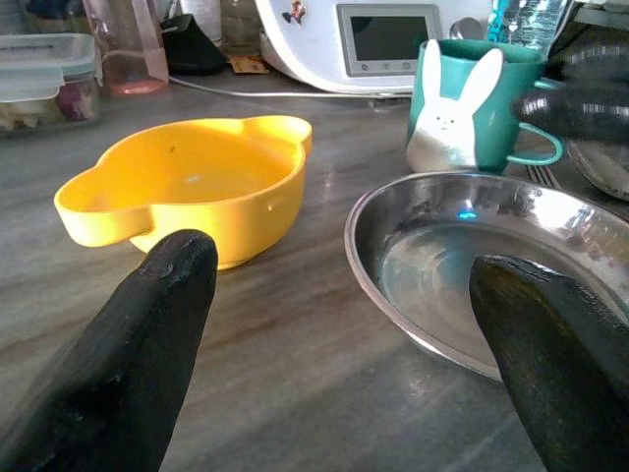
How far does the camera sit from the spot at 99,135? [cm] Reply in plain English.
The scene depth at the spot at 99,135 is 36.7 centimeters.
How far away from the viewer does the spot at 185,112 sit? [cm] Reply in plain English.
The spot at 185,112 is at a depth of 42.1 centimeters.
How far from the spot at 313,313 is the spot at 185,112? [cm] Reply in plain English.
Straight-line distance, the spot at 185,112 to the spot at 313,313: 31.4 centimeters.
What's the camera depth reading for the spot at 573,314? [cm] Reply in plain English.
From where the picture was taken, the spot at 573,314 is about 6.8 centimeters away.
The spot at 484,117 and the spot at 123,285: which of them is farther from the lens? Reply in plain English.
Of the pair the spot at 484,117 and the spot at 123,285, the one farther out is the spot at 484,117.
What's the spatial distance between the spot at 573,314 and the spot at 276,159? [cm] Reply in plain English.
The real-world distance between the spot at 573,314 and the spot at 276,159 is approximately 20.1 centimeters.
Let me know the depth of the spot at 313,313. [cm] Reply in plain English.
In this image, the depth of the spot at 313,313 is roughly 19.4 centimeters.
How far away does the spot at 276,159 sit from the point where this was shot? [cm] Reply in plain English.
The distance between the lens and the spot at 276,159 is 24.7 centimeters.
